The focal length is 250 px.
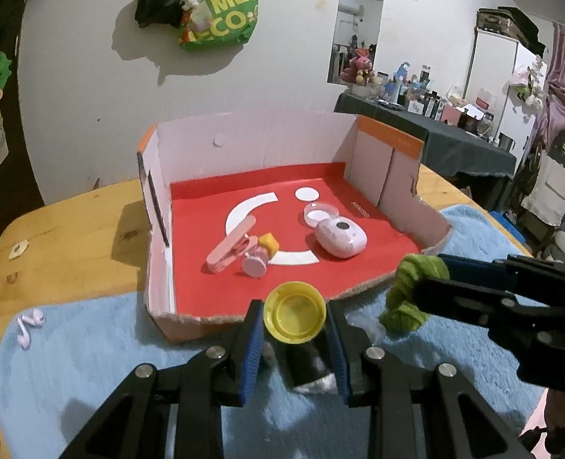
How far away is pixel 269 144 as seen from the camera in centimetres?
31.2

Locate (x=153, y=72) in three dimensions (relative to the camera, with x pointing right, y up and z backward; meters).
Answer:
(-0.618, 0.752, -0.867)

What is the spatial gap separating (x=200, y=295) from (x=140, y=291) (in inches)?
2.49

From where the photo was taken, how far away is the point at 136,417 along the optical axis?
42 millimetres

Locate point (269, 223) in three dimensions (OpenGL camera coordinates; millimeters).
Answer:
(-15, 7, -278)

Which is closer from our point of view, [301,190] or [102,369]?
[102,369]

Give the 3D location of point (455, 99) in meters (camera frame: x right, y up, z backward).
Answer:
(1.273, 1.017, -1.310)

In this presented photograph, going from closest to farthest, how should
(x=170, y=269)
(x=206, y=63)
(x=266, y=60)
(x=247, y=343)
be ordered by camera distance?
1. (x=247, y=343)
2. (x=170, y=269)
3. (x=206, y=63)
4. (x=266, y=60)

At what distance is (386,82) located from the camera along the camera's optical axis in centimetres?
112.6

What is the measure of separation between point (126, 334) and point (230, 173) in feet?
0.751

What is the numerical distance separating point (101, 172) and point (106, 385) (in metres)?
1.338

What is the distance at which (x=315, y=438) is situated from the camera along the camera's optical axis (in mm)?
112

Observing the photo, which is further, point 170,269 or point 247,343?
point 170,269

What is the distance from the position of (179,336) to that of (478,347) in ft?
0.852

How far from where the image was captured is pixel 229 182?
0.316 meters

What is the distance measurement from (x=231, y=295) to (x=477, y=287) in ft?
0.571

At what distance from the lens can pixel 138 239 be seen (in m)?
0.255

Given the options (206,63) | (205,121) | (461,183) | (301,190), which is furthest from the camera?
(461,183)

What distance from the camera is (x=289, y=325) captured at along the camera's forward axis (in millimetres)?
107

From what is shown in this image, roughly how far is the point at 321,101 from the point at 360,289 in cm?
135.9

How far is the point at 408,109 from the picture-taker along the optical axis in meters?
1.106

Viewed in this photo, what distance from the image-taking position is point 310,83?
1.166m

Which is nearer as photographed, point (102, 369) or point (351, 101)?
point (102, 369)
